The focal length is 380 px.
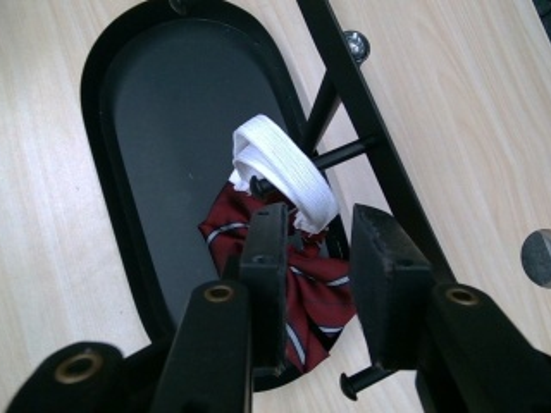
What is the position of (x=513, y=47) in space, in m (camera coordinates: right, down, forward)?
(0.212, -0.142, 0.327)

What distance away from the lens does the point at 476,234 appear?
0.988 ft

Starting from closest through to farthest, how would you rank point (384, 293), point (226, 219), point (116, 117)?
point (384, 293), point (226, 219), point (116, 117)

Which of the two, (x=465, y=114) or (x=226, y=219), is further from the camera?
(x=465, y=114)

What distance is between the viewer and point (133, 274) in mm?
283

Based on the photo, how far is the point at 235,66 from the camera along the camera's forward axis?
309mm

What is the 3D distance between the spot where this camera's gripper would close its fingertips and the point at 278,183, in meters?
0.02

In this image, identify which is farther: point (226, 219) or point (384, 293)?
point (226, 219)

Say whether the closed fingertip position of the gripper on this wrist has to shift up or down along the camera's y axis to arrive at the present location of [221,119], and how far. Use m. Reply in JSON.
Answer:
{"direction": "up", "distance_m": 0.076}

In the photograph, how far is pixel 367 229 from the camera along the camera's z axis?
3.47 inches

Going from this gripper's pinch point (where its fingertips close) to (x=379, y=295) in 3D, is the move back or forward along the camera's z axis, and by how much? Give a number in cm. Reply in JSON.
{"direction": "back", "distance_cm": 3.6}

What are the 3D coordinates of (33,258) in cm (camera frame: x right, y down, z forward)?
(-18.3, 4.0, 28.4)

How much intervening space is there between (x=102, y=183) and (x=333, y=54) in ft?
0.75

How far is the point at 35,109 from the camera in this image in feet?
0.98

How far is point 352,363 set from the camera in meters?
0.28

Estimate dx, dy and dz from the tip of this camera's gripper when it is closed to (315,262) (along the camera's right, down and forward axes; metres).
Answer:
(0.016, 0.030, 0.130)

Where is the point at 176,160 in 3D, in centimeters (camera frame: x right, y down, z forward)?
(-7.8, -3.6, 29.6)

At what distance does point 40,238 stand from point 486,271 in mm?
350

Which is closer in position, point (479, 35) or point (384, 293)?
point (384, 293)

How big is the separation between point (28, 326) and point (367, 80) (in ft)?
1.08

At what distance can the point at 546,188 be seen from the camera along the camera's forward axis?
1.015 ft

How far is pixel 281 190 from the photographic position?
0.11 metres

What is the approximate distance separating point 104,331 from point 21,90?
7.98 inches

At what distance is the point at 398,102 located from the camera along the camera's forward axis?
0.31 m

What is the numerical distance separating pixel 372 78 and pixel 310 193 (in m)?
0.24

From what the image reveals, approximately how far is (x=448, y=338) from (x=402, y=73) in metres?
0.30

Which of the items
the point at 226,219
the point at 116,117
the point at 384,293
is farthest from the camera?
the point at 116,117
